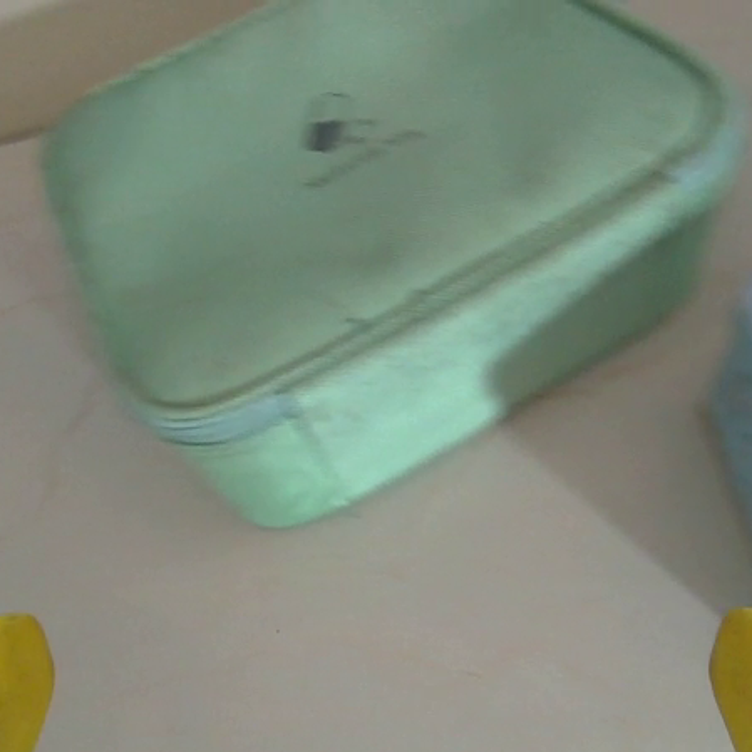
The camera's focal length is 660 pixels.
Find the gripper displacement, left-right and up-down in the camera view, that aligns it with the mint-green lidded box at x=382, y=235. 0.2 cm right, then 1.8 cm up
Distance from the jaw tips to the mint-green lidded box along the approach axis? roughly 17.4 cm
